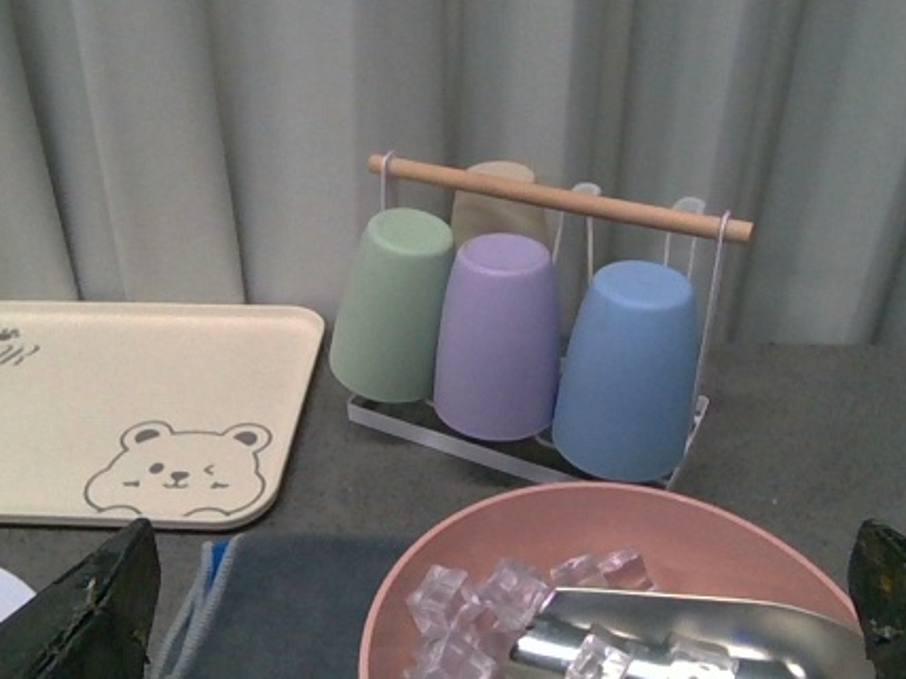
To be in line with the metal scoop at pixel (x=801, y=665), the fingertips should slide 133 millimeters right.
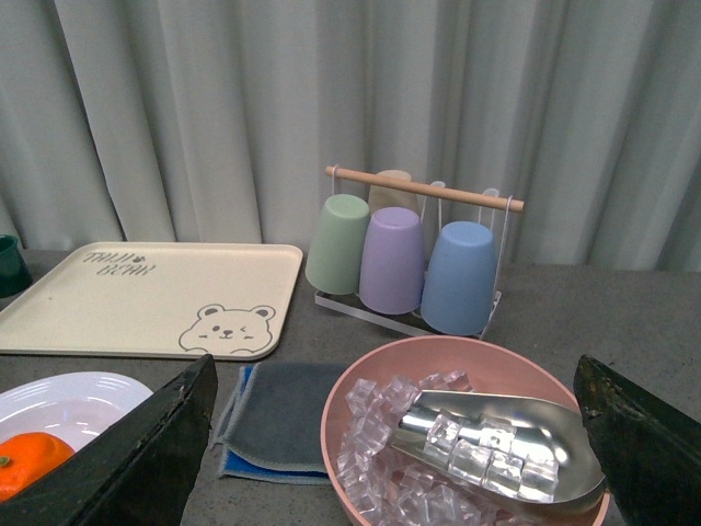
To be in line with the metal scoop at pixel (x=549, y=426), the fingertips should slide 133 millimeters right.
